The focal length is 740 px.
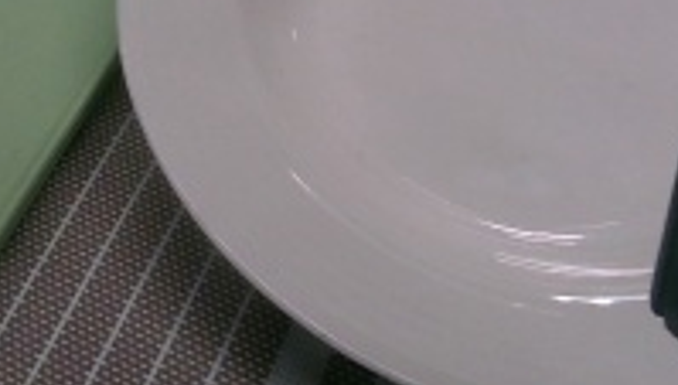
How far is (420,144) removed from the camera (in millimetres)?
199

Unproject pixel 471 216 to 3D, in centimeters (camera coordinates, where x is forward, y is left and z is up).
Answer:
(19.4, -3.2, -0.5)

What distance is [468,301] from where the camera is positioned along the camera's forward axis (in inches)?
6.57

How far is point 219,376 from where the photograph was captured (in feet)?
0.58

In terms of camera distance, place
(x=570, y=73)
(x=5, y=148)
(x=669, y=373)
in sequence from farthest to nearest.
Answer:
(x=570, y=73) → (x=5, y=148) → (x=669, y=373)

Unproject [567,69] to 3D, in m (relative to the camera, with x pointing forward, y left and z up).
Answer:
(0.213, -0.062, 0.034)

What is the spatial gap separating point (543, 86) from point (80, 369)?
14.1 centimetres

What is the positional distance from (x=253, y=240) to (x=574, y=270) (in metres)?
0.08

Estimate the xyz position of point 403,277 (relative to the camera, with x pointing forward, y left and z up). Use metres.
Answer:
(0.166, -0.013, -0.018)

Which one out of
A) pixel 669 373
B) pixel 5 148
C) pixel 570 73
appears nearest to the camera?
pixel 669 373

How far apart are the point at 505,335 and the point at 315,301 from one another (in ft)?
0.13

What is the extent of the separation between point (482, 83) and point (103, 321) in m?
0.12

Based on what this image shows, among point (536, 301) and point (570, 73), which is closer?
point (536, 301)

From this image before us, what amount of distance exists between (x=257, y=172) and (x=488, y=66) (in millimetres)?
79

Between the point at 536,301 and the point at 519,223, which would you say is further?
the point at 519,223

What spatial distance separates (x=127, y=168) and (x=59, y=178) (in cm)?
1.8

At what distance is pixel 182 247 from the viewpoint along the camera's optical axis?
0.612 ft

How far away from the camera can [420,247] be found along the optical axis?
0.582 ft

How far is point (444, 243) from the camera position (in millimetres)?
185

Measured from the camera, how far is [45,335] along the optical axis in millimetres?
174

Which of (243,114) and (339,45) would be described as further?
(339,45)

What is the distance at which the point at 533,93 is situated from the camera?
0.21 meters

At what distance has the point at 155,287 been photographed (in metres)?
0.18
